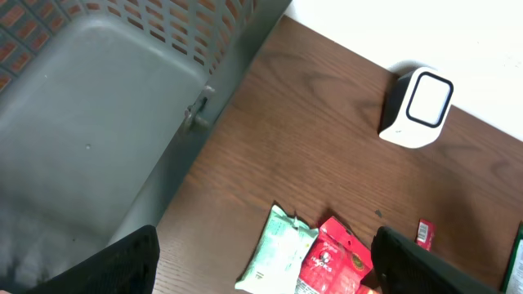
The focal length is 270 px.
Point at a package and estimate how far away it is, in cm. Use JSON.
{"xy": [288, 238], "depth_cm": 39.9}
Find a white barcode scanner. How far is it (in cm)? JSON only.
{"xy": [420, 96], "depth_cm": 44.4}
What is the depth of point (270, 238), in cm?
39.8
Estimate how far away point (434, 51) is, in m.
0.45
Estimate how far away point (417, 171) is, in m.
0.51
